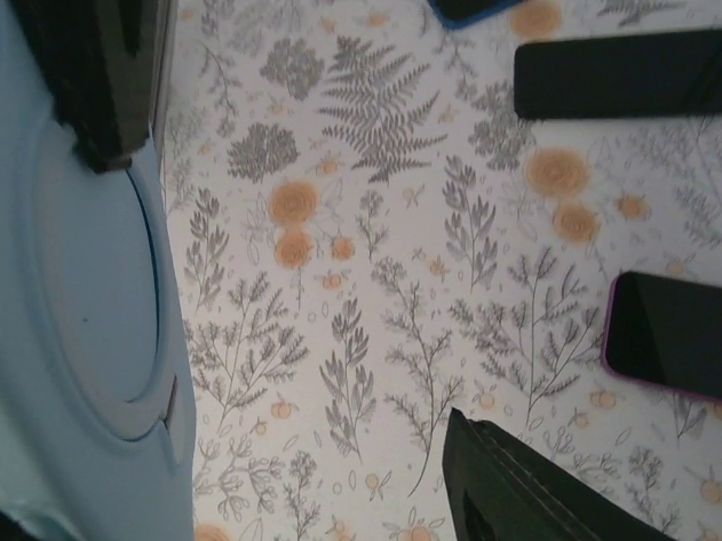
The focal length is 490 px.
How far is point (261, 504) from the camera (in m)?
0.323
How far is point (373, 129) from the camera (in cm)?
40.0
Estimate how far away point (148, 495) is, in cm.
8.3
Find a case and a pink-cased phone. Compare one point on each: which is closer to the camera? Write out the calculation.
Case: pixel (1, 297), depth ~ 4.8 cm
Pink-cased phone: pixel (693, 337), depth ~ 29.1 cm
Comparison: 4.8 < 29.1
Closer: case
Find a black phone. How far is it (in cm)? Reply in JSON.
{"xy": [631, 74], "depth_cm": 35.9}
